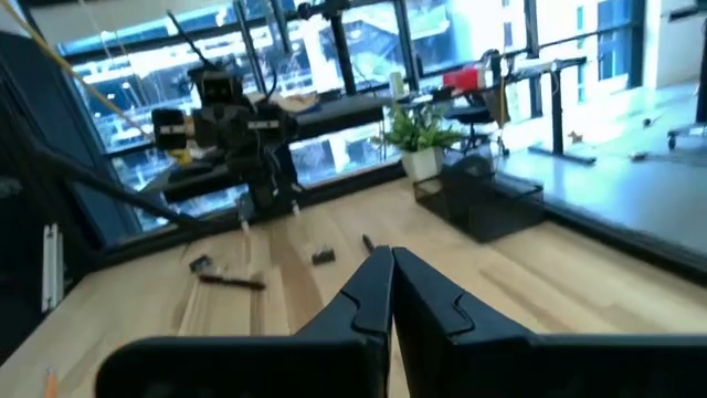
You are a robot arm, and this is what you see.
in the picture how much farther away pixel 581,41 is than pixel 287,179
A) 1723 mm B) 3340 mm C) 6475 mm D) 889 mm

B)

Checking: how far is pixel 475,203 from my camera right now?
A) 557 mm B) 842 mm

A)

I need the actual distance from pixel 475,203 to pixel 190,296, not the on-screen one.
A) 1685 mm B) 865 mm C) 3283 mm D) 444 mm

D)

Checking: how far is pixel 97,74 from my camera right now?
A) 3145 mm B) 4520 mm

A)

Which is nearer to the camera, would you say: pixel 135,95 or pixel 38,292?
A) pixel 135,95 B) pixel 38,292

B)

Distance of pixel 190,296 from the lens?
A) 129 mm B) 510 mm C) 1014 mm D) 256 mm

B)

